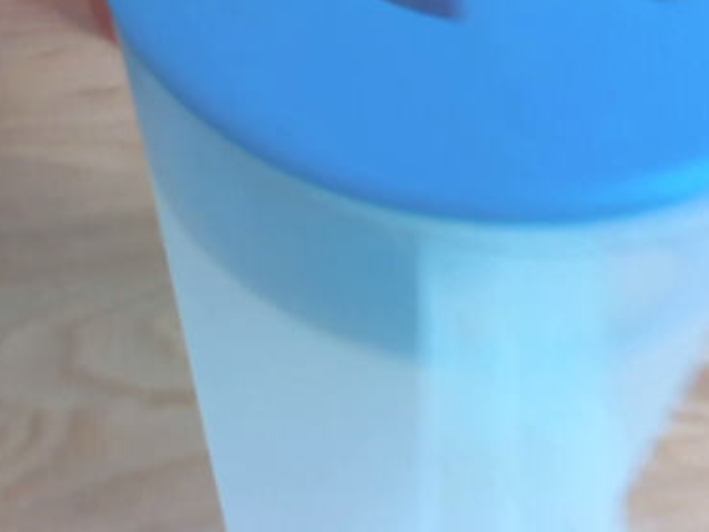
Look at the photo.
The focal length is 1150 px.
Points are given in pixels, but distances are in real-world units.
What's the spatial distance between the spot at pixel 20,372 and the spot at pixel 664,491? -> 20.2 cm.
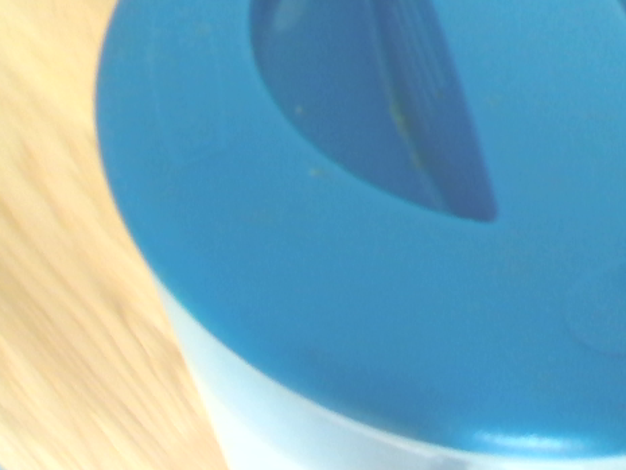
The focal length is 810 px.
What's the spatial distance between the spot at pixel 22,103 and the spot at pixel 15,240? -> 6.8 cm.
